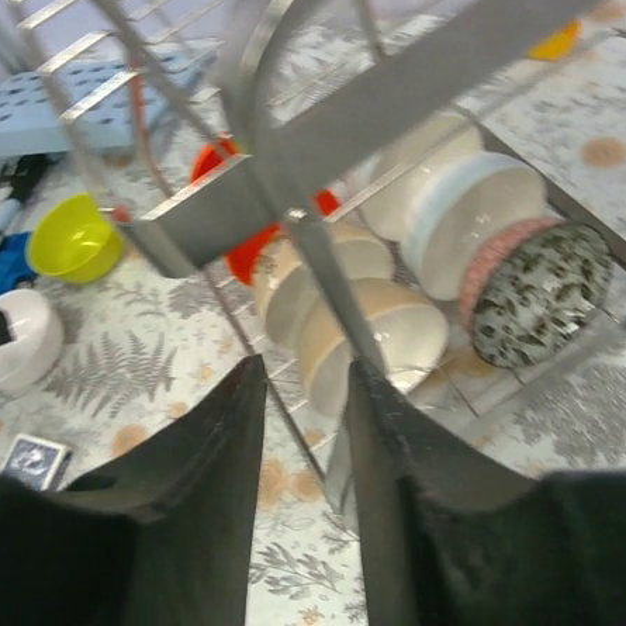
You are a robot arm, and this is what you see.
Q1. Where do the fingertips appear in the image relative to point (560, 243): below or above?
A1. Below

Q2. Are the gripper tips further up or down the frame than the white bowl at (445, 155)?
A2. Down

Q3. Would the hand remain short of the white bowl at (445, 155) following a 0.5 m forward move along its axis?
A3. Nope

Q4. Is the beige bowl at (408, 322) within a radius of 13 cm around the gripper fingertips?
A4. Nope

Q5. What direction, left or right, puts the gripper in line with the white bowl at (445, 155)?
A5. right

